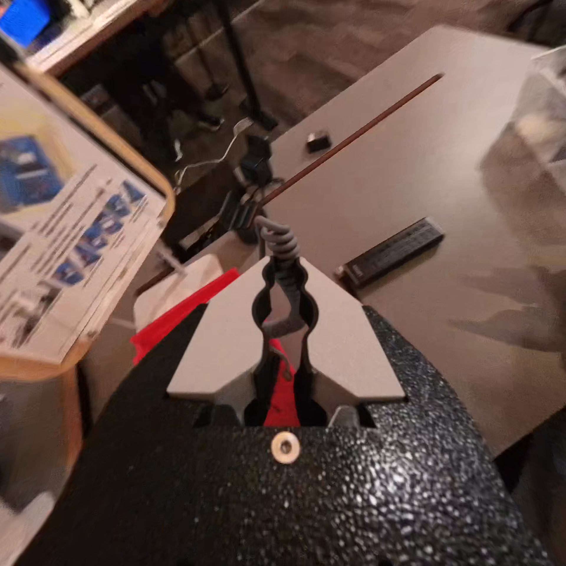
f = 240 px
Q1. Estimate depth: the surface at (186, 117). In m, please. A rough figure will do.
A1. Its depth is about 2.3 m.

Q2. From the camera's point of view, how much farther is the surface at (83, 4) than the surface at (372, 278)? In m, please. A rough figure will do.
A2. 0.8 m farther.

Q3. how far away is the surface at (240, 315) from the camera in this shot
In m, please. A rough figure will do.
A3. I'd say 0.1 m.

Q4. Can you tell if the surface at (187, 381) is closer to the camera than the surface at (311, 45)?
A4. Yes.

